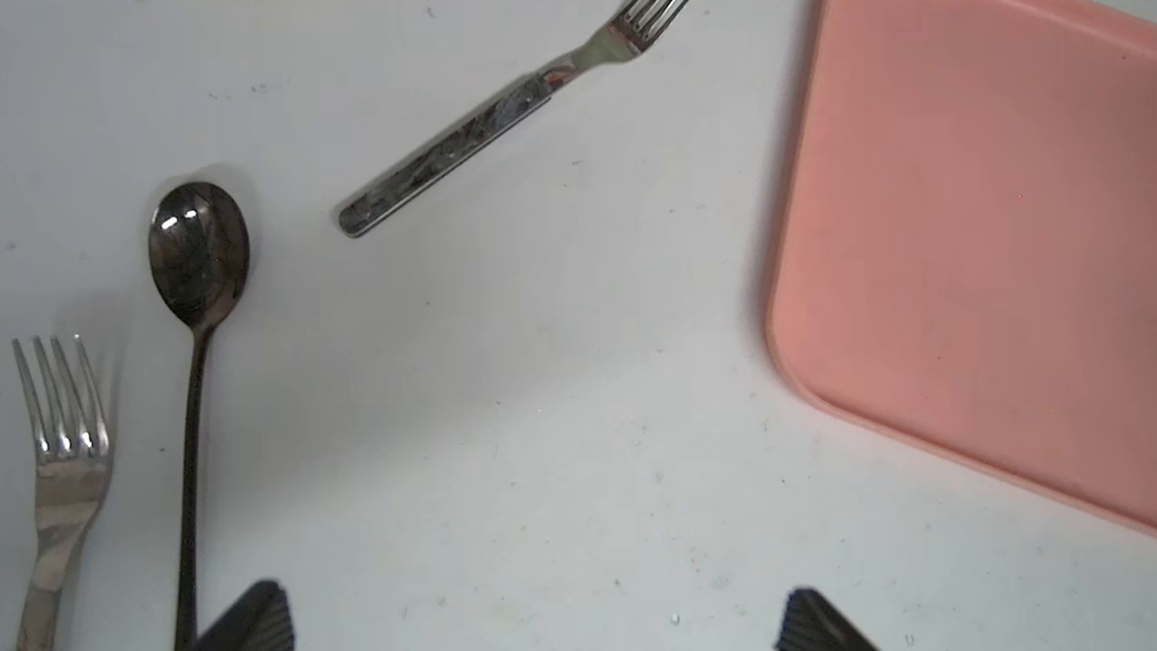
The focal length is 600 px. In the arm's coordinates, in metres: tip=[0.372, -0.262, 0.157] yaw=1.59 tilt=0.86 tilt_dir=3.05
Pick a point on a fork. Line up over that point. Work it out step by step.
Fork: pixel (648, 14)
Where the gripper would land: (493, 563)
Offset right in the image ≈ 0.077 m
Offset up in the image ≈ 0.252 m
Image right, in the arm's axes = (cos(yaw), sin(yaw)) = (cos(1.59), sin(1.59)) = (-0.019, 1.000)
Image up, in the arm's axes = (-sin(yaw), cos(yaw)) = (-1.000, -0.019)
Move = offset right × image right + offset up × image up = 0.077 × (-0.019, 1.000) + 0.252 × (-1.000, -0.019) = (-0.253, 0.072) m
Goal = tip + move = (0.372, -0.262) + (-0.253, 0.072) = (0.119, -0.190) m
Length of the move = √((-0.253)² + 0.072²) = 0.263 m
Lined up before the move (within 0.02 m)? 0.263 ≥ 0.02, so no
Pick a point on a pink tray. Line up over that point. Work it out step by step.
Pink tray: pixel (1095, 261)
Where the gripper would land: (493, 563)
Offset right in the image ≈ 0.299 m
Offset up in the image ≈ 0.127 m
Image right, in the arm's axes = (cos(yaw), sin(yaw)) = (cos(1.59), sin(1.59)) = (-0.019, 1.000)
Image up, in the arm's axes = (-sin(yaw), cos(yaw)) = (-1.000, -0.019)
Move = offset right × image right + offset up × image up = 0.299 × (-0.019, 1.000) + 0.127 × (-1.000, -0.019) = (-0.133, 0.297) m
Goal = tip + move = (0.372, -0.262) + (-0.133, 0.297) = (0.239, 0.035) m
Length of the move = √((-0.133)² + 0.297²) = 0.325 m
Lined up before the move (within 0.02 m)? 0.325 ≥ 0.02, so no
